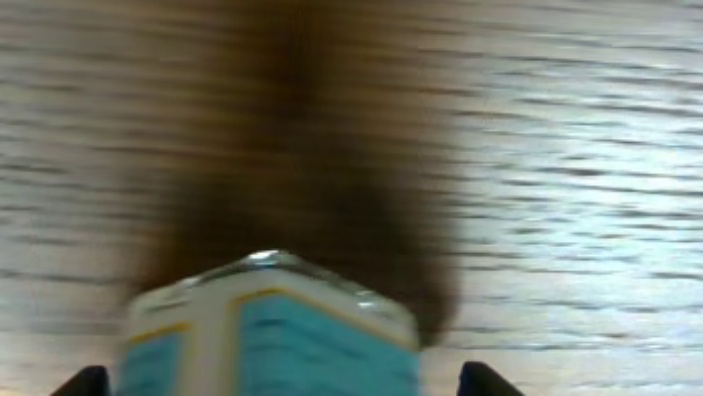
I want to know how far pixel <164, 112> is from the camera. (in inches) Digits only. 2.9
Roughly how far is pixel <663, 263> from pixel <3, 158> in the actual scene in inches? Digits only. 3.5
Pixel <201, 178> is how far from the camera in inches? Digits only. 3.2
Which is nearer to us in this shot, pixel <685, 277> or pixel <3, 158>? pixel <3, 158>
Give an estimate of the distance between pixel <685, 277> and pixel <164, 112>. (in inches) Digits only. 3.0
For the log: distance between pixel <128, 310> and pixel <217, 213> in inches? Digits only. 0.9
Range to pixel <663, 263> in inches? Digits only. 3.8
